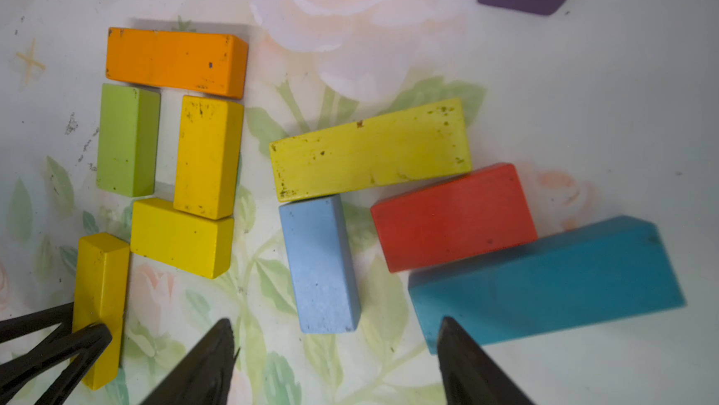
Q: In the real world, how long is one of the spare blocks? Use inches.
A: 2.3 in
